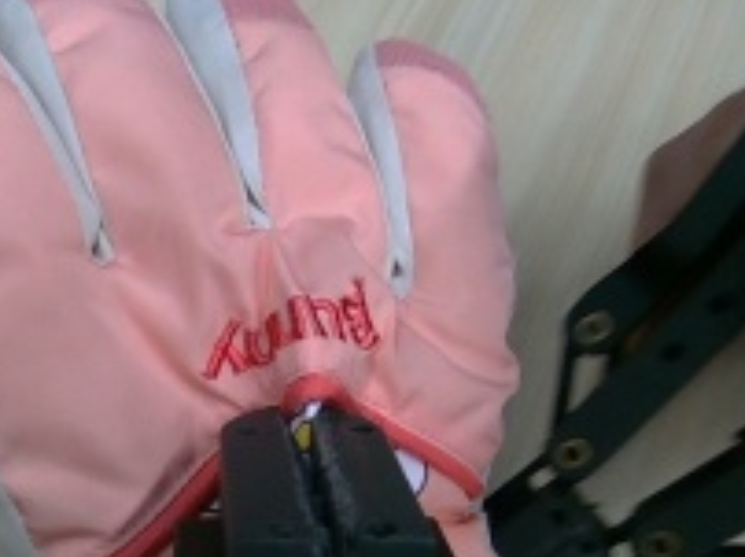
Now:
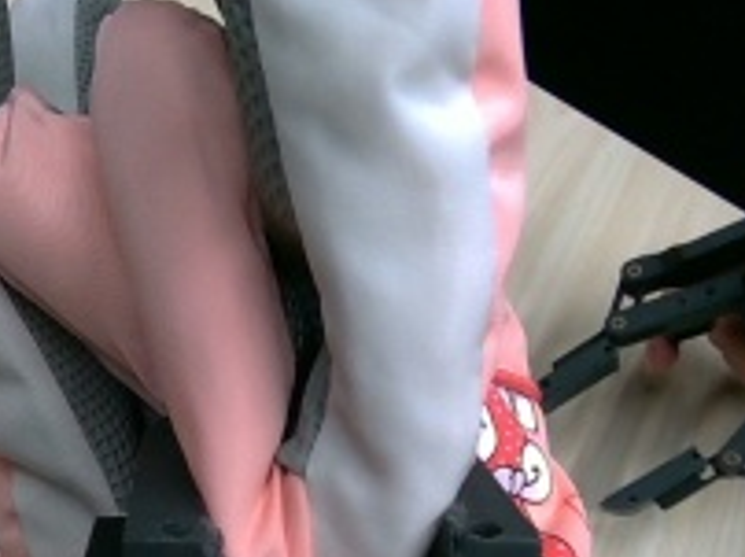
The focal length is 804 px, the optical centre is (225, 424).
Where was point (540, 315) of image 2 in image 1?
hidden
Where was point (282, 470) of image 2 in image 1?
moved
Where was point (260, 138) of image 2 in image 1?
moved
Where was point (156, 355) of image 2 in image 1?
moved
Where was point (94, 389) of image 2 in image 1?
moved
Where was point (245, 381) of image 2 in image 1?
moved
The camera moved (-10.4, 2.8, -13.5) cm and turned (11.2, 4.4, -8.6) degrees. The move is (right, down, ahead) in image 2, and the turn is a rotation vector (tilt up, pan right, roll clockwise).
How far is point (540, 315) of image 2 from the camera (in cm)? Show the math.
Match in image 1: hidden, so can't triangulate
Estimated depth ≈ 39.1 cm
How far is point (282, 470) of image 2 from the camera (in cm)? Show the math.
Match in image 1: it moved, so can't triangulate
Estimated depth ≈ 8.5 cm
